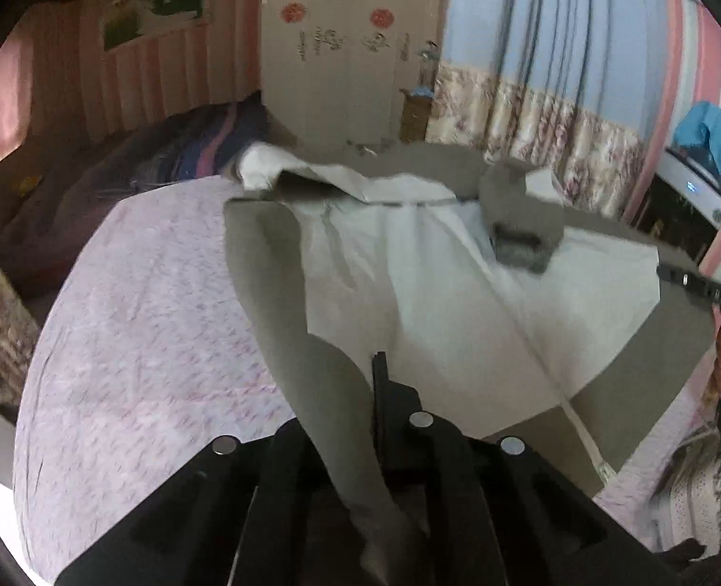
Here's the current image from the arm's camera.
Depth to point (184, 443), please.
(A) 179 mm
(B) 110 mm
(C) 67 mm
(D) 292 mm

(A)

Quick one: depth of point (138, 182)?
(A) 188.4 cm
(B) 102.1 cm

(B)

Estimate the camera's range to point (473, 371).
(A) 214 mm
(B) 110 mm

(A)

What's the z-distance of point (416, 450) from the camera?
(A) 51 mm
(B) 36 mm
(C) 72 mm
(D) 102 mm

(C)

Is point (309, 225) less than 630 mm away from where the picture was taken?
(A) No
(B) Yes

(B)

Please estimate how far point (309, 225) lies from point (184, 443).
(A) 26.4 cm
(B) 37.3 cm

(A)

